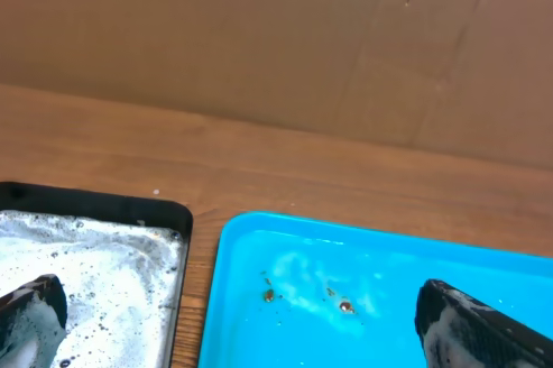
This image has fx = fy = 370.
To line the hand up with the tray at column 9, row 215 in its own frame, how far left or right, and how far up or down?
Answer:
Left by 20.6 centimeters and down by 10.9 centimeters.
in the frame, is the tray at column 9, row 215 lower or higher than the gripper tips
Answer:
Higher.
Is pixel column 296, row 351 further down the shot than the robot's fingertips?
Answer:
Yes.
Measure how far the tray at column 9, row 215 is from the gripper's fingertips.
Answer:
30.6 centimeters.
